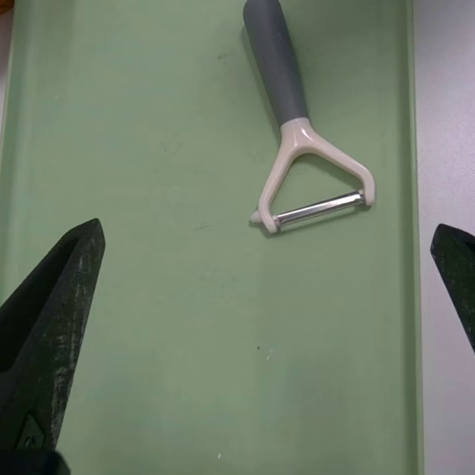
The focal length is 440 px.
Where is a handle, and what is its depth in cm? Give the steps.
Position in the image: (269, 43)
Opposite edges: (257, 64), (294, 54)
Span in pixels = sqrt((294 - 257)^2 + (64 - 54)^2) = 38 px
Real span ≈ 2.2 cm
Depth = focal length * real span / span in pixels = 440 * 2.2 / 38 = 25.5 cm
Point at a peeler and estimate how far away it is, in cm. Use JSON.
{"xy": [303, 141], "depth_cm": 24.9}
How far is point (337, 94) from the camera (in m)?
0.26
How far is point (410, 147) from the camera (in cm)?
24.6
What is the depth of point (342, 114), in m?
0.26
